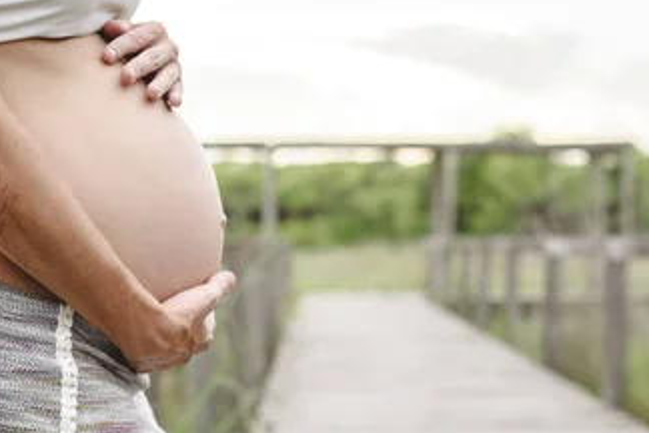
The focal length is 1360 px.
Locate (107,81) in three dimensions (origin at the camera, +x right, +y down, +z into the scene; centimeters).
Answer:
(-18, -11, 115)

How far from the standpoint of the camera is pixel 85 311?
41.3 inches

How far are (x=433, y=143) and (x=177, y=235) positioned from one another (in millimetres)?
17044

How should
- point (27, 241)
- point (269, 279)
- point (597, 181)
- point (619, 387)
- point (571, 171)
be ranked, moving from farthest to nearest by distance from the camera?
point (571, 171), point (597, 181), point (269, 279), point (619, 387), point (27, 241)

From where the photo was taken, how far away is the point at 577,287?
16.1 m

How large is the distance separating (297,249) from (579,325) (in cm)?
1298

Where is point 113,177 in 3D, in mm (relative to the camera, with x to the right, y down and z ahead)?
(-170, -31, 1117)

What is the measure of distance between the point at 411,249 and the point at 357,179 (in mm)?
6086

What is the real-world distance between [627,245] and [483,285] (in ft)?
22.3

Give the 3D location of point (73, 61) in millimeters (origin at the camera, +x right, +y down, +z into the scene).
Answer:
(-202, -125, 1124)

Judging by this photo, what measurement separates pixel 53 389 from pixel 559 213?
58.3 ft

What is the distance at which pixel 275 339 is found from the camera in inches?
357

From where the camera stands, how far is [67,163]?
43.0 inches

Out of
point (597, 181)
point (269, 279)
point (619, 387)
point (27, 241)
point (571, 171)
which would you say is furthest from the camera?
point (571, 171)

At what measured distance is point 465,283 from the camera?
13720 mm

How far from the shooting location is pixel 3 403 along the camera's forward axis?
105cm

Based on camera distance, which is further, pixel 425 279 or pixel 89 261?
pixel 425 279

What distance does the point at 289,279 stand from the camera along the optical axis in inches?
548

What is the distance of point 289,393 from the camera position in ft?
20.7

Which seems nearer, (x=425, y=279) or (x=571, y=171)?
(x=425, y=279)

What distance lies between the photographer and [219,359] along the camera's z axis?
3994 millimetres

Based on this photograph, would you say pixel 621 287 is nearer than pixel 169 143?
No

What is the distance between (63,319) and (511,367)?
6.61 meters
